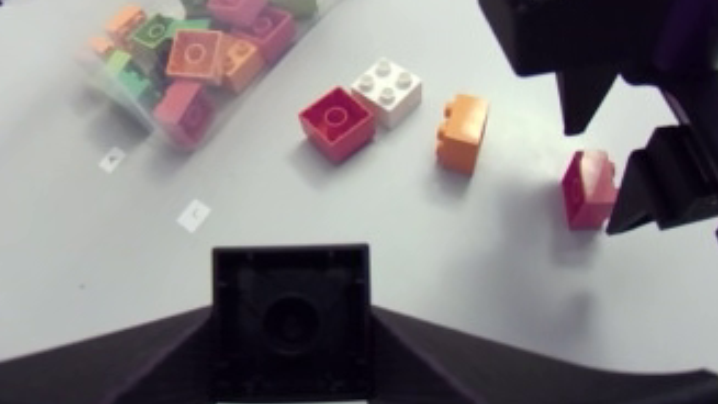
Prompt: Is the red two-stud plastic brick at (339, 121) more than 6cm in width?
Response: no

Prompt: Roughly how far is the red two-stud plastic brick at (339, 121) from the orange brick at (466, 110) in the actual scene, in centimeters? Reply in plain English.
Response: Close to 7.5cm.

